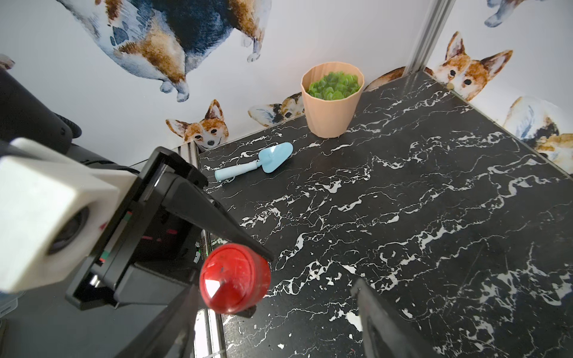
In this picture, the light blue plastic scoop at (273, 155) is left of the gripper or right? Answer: Left
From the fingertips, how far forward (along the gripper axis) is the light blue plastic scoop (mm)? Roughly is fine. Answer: 406 millimetres
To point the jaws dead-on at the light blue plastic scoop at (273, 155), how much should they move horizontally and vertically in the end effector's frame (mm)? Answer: Left: 16 millimetres / down: 81 millimetres
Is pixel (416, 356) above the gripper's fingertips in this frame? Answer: No
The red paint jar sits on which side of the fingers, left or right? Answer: Left
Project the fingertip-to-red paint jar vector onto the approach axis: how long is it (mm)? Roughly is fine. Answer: 10 millimetres
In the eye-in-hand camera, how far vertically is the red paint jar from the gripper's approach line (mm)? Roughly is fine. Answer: Up: 3 millimetres
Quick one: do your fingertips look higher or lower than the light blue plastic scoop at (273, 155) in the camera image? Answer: Lower
